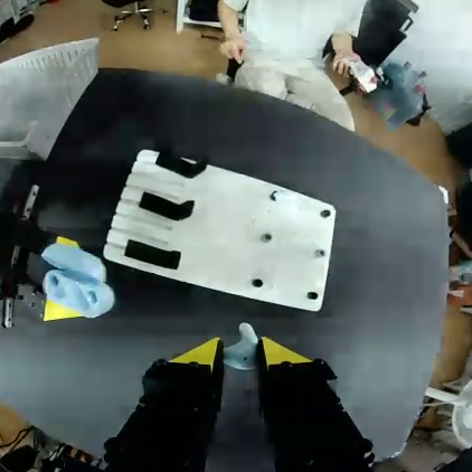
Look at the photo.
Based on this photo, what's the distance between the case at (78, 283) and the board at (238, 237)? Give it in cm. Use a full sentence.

As the crow flies, the case at (78, 283) to the board at (238, 237) is 20.8 cm.

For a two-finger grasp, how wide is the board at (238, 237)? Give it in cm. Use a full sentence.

The width of the board at (238, 237) is 15.9 cm.

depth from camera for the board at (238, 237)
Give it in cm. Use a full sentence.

The board at (238, 237) is at a depth of 30.3 cm.

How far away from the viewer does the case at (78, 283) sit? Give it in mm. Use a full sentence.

Looking through the camera, the case at (78, 283) is about 124 mm away.

